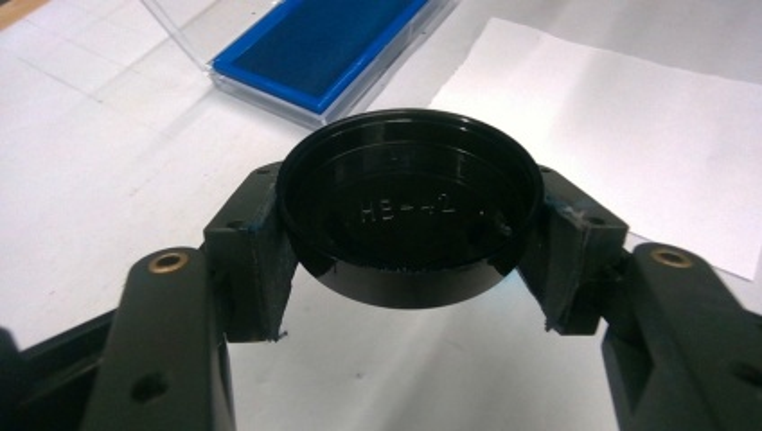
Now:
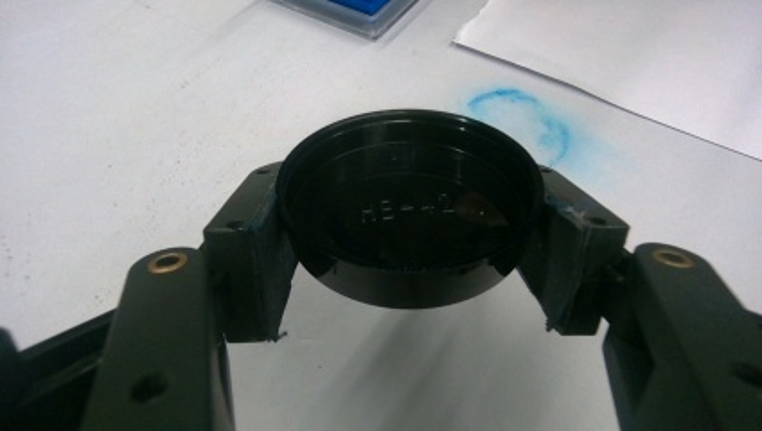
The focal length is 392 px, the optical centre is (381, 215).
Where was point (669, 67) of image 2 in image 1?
[622, 160]
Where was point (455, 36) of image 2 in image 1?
hidden
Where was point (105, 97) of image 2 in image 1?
[52, 208]
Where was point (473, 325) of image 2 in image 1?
out of view
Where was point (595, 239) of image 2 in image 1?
on the gripper
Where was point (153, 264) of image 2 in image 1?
on the gripper
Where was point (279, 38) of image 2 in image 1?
[231, 135]
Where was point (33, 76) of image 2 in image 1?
out of view
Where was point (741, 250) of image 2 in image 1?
hidden
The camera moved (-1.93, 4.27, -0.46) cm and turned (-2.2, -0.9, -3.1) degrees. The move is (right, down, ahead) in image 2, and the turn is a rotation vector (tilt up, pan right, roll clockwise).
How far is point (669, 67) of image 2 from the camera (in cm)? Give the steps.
Same point in image 1: (622, 160)
Lens distortion: small
Without the rotation = (622, 160) rotated by (2.2, 0.9, 3.1) degrees = (635, 157)
Disparity in y = 157 - 67 = 90 px
Pixels from centre = 157 - 215 = -58 px
Depth = (focal length · move down - pixels from centre · move ahead) / disparity = (392 · 4.27 - (-58) · (-0.46)) / 90 = (1673.84 - 26.68) / 90 = 1647.16 / 90 = 18.3 cm
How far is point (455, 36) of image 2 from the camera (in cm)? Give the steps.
Same point in image 1: hidden, so can't triangulate
Depth by eye ≈ 20.4 cm
